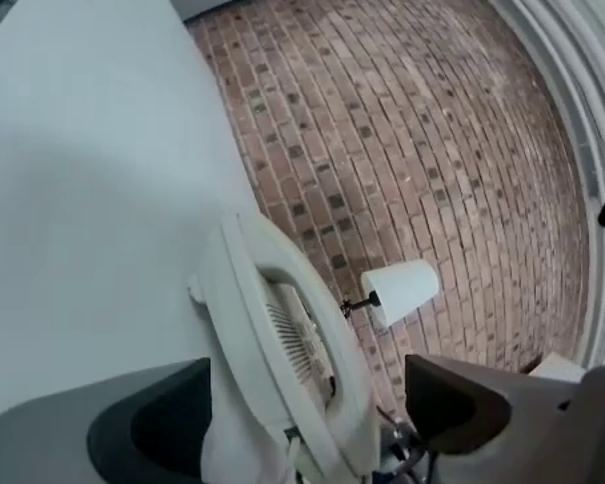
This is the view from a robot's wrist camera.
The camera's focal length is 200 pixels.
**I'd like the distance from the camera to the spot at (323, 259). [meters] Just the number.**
0.605

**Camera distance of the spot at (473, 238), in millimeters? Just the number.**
587

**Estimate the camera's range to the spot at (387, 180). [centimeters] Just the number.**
59.1

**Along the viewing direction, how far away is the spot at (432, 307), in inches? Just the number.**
23.7

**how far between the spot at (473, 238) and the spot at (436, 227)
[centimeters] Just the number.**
17.2

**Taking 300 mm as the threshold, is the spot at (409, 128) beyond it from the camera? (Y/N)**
Y

